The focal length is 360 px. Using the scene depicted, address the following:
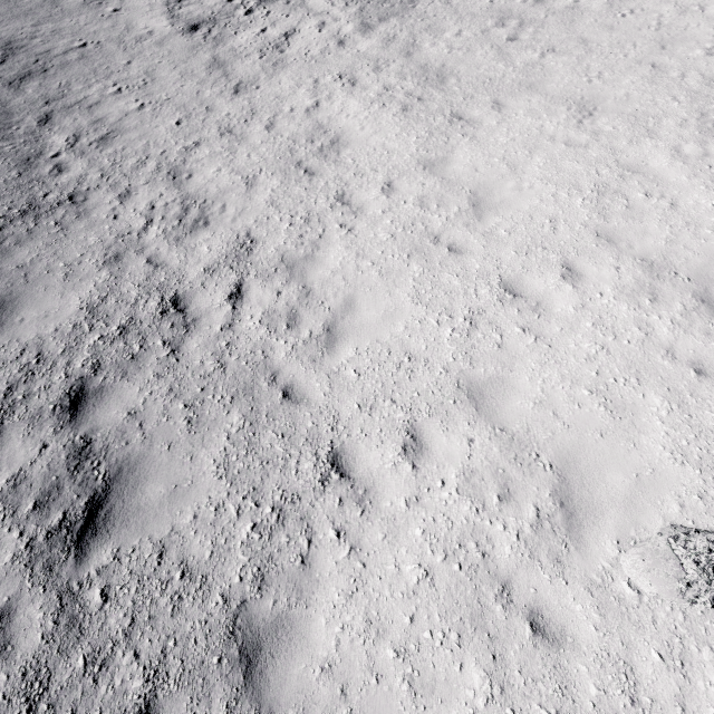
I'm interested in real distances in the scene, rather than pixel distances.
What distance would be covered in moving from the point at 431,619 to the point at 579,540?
1.96 metres

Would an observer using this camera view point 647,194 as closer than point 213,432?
No

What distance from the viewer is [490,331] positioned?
229 inches

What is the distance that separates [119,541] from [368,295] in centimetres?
506

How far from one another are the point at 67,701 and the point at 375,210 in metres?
8.41

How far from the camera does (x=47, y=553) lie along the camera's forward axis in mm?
4234

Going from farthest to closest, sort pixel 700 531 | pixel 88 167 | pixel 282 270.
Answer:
pixel 88 167, pixel 282 270, pixel 700 531

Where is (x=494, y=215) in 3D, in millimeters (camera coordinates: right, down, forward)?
(2786, -2854, 7219)

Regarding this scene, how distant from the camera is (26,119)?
361 inches

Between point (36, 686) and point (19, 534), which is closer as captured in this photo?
point (36, 686)

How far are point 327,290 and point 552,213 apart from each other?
15.5ft

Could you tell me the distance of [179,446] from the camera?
16.5ft

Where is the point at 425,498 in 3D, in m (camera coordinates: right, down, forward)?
(0.89, 1.83, 4.63)

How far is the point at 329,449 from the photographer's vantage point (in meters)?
5.10

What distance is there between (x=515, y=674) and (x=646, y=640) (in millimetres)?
1401

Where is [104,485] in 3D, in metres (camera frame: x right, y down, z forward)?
(-3.32, 1.69, 4.69)

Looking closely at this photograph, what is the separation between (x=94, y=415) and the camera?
17.1ft

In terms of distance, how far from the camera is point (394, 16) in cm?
1286

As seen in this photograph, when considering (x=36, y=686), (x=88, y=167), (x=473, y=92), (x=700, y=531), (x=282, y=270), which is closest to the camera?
(x=36, y=686)

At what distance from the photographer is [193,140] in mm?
9195

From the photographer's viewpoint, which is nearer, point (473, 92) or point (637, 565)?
point (637, 565)

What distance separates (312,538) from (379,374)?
98.2 inches

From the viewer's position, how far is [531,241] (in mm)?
6754
